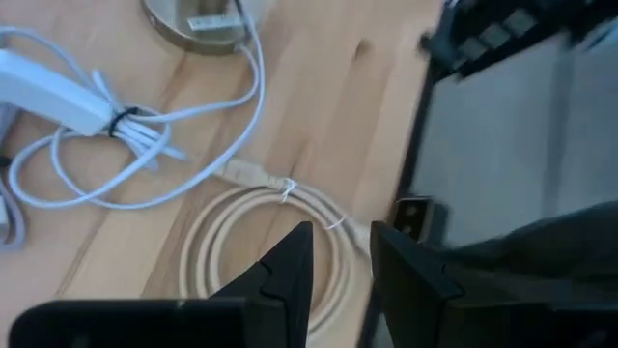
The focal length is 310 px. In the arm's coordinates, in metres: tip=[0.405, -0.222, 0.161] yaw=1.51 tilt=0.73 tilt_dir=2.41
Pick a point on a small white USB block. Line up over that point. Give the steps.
Small white USB block: pixel (37, 90)
Where the gripper would land: (228, 236)
Gap right in the image ~ -0.119 m
Gap up in the image ~ 0.078 m
Image right, in the arm's axes = (cos(yaw), sin(yaw)) = (cos(1.51), sin(1.51)) = (0.061, 0.998)
Image up, in the arm's axes = (-sin(yaw), cos(yaw)) = (-0.998, 0.061)
Move = gap right * image right + gap up * image up = -0.119 * (0.061, 0.998) + 0.078 * (-0.998, 0.061) = (-0.085, -0.114) m
Goal = tip + move = (0.405, -0.222) + (-0.085, -0.114) = (0.320, -0.336) m
Length of the move = sqrt((-0.085)**2 + (-0.114)**2) = 0.142 m
Lined up to begin with (within 0.02 m)? 0.142 >= 0.02, so no
